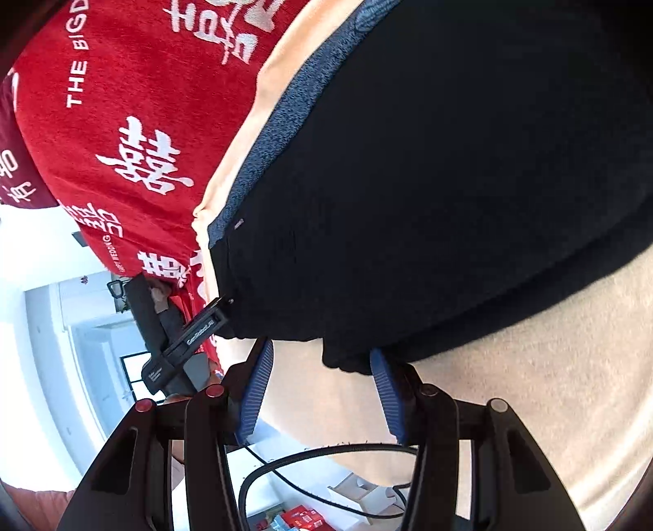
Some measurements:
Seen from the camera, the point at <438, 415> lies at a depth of 6.4 cm.
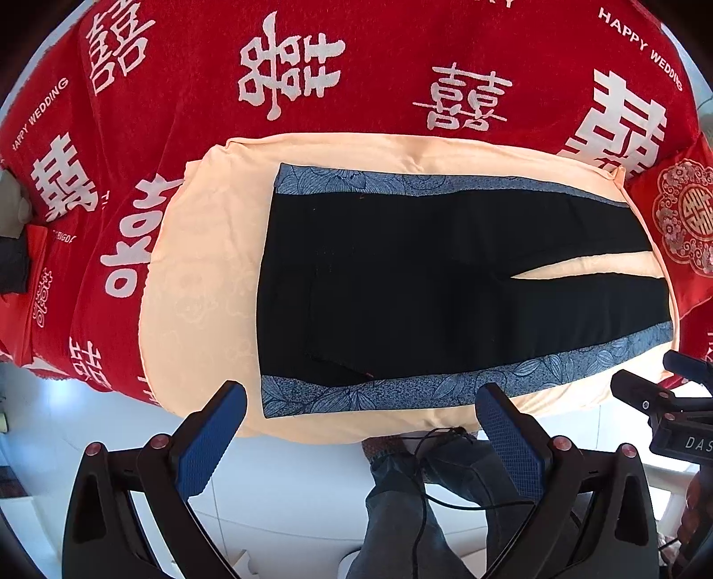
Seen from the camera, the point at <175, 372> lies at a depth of 34.4 cm.
